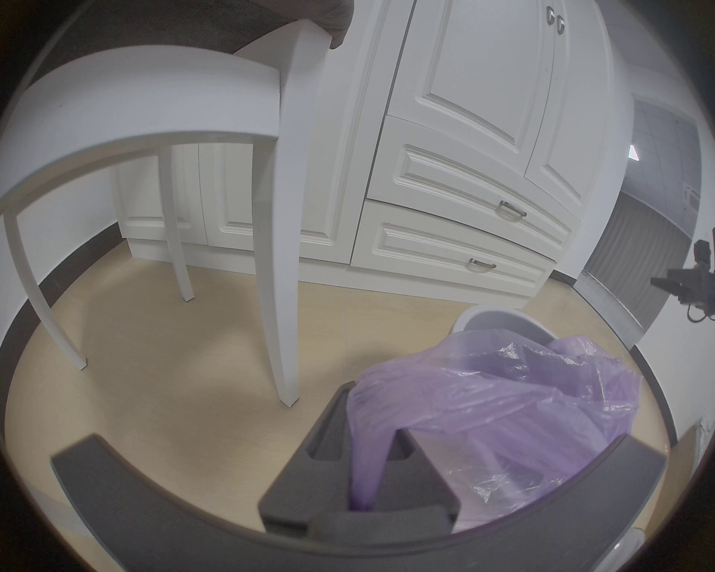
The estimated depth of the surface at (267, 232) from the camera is 11.3 cm.
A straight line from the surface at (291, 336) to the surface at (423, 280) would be 47.4 cm long.
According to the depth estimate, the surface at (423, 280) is 57.3 cm from the camera.
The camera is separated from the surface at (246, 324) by 38.8 cm.
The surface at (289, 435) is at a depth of 24.2 cm.
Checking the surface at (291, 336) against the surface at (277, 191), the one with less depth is the surface at (277, 191).
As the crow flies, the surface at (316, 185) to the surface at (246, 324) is 34.2 cm.
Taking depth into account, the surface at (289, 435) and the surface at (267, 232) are 29.7 cm apart.
